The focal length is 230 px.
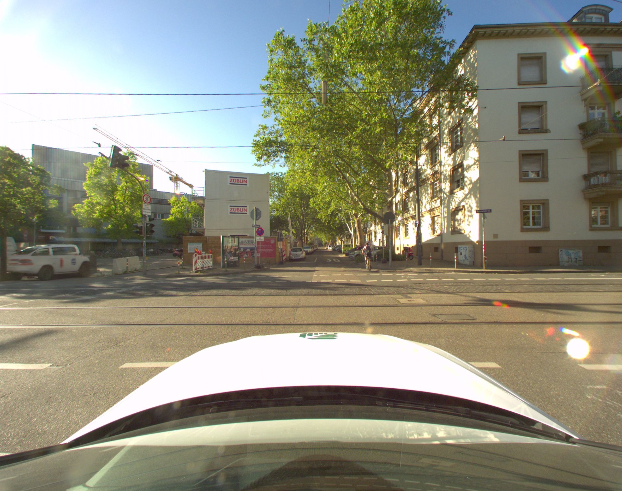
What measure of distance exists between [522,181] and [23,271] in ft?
104

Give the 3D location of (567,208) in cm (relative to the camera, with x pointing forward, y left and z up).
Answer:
(1498, -1624, 223)

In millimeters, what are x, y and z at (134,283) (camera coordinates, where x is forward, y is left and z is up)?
(10807, 8400, -1816)

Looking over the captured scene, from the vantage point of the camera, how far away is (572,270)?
13.0 m

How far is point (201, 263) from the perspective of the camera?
13875mm

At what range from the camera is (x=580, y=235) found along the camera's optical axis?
588 inches

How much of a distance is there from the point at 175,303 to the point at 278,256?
16333 mm

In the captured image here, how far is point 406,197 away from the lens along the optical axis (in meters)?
28.6

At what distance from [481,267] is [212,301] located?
15.5 m

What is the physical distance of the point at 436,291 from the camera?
785 centimetres

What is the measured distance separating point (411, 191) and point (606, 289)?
20279 millimetres

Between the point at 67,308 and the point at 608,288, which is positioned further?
the point at 608,288

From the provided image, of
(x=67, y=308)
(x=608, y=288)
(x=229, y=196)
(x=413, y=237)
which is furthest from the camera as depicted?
(x=413, y=237)

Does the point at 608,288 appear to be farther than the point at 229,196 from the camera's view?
No

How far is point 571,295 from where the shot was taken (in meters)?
6.80

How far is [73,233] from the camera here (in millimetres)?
45277

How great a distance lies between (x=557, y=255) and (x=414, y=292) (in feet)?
46.4

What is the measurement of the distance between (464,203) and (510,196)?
2511mm

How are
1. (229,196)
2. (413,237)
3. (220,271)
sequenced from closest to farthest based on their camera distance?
(220,271) < (229,196) < (413,237)

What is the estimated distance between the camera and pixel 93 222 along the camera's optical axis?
34494 millimetres

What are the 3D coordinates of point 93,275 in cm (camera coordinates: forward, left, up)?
(1396, 1332, -186)

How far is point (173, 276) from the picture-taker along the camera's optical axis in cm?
1352

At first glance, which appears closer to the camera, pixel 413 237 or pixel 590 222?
pixel 590 222
